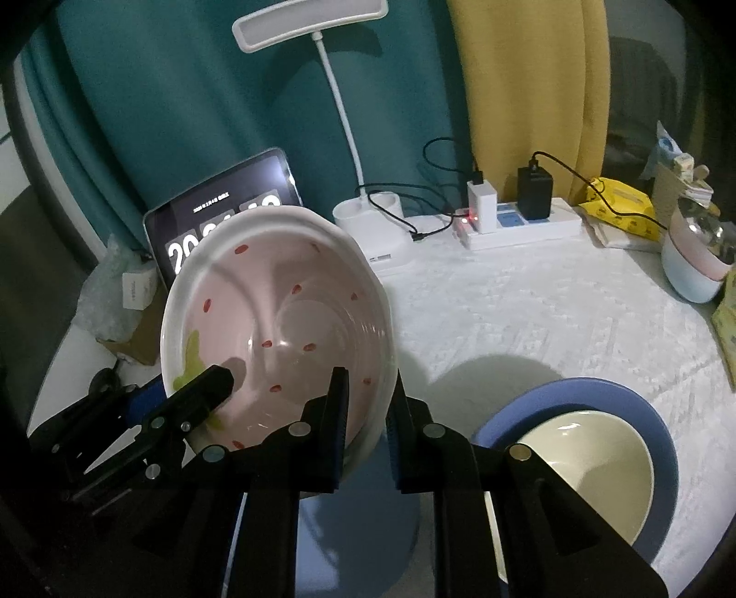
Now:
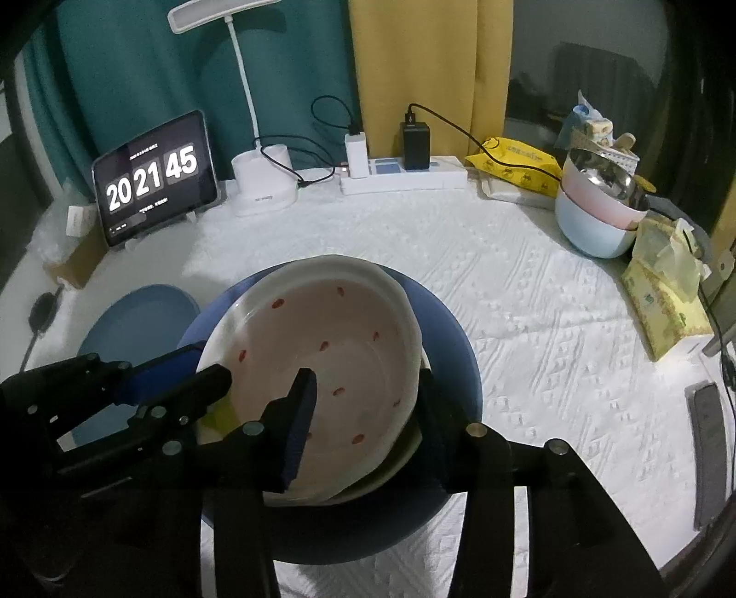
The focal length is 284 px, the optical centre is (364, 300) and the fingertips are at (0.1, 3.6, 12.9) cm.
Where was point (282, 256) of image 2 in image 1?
[434, 336]
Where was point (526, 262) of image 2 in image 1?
[650, 320]
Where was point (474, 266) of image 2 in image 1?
[615, 332]
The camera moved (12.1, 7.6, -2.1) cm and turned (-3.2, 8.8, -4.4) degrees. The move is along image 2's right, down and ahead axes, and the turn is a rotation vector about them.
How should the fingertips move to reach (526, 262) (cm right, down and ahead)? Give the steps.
In image 1: (650, 320)
Lens distortion: too large to triangulate
Depth by eye: about 27.3 cm
Right of the camera: about 17.7 cm
Down from the camera: about -4.1 cm
Offset = (right, down, depth) - fingertips = (17.7, -4.1, 27.3) - (0.1, 3.6, 12.9) = (17.6, -7.7, 14.4) cm
Would closing now pinch that exact spot? no
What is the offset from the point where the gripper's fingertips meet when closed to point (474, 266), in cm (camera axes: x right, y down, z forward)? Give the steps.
In image 1: (615, 332)
Lens distortion: too large to triangulate
Depth by eye: about 27.7 cm
Right of the camera: about 11.4 cm
Down from the camera: about -3.6 cm
Offset = (right, down, depth) - fingertips = (11.4, -3.6, 27.7) - (0.1, 3.6, 12.9) = (11.3, -7.2, 14.8) cm
Would closing now pinch that exact spot? no
